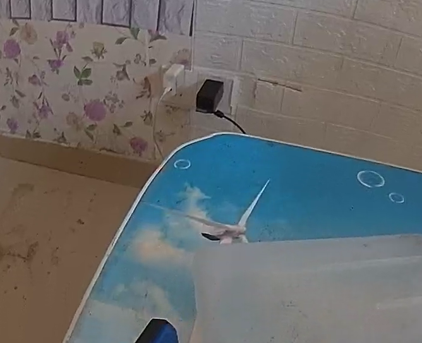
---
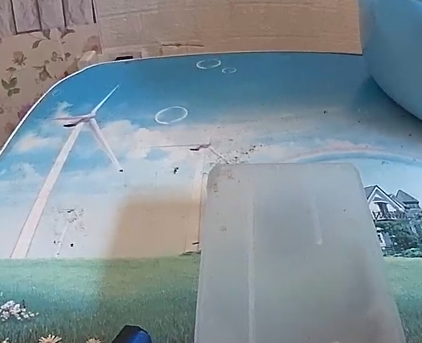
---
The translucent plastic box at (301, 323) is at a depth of 128 mm.
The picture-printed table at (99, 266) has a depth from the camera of 159 mm.
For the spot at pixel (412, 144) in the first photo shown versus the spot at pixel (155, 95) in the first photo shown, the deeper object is the spot at pixel (155, 95) in the first photo shown.
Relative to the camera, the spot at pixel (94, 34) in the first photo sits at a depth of 822 mm.
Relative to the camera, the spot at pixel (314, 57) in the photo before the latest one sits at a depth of 702 mm.
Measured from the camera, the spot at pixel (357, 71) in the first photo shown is 689 mm away.
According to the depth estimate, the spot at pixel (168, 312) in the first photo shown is 166 mm from the camera.
